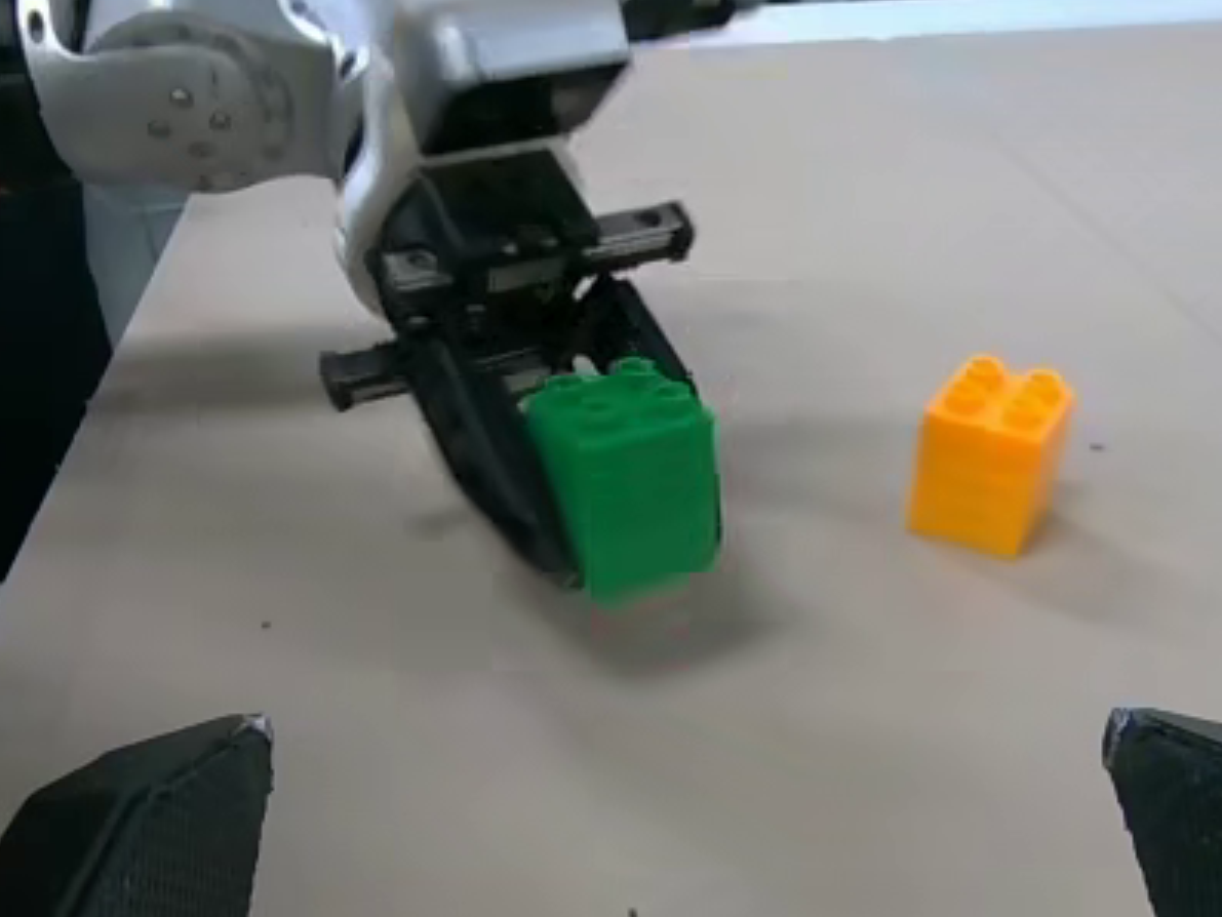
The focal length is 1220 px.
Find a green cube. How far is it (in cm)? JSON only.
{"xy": [623, 438], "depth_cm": 26.6}
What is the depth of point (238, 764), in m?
0.090
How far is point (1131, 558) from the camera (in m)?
0.312
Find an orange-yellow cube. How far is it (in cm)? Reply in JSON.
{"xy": [992, 435], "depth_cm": 30.0}
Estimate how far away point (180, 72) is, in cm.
30.2
